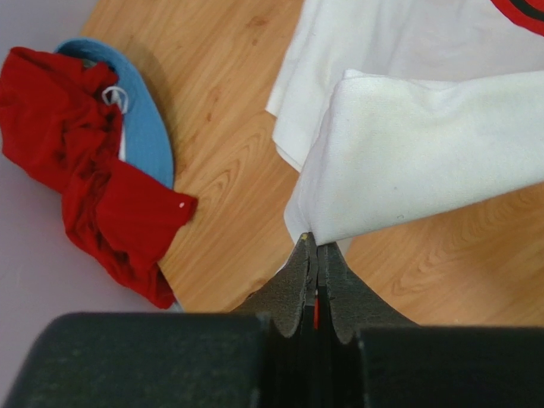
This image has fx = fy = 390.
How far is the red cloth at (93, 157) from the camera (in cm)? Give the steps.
Real size ≈ 26.2 cm
Edge pixels: (10, 51), (166, 251)
Size in the image = √((166 - 10)² + (251 - 51)²) = 254 px
Distance = focal length × real size / size in the image = 390 × 26.2 / 254 = 40.2 cm
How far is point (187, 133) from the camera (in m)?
0.447
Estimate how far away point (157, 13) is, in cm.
46.9
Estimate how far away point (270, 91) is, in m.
0.395
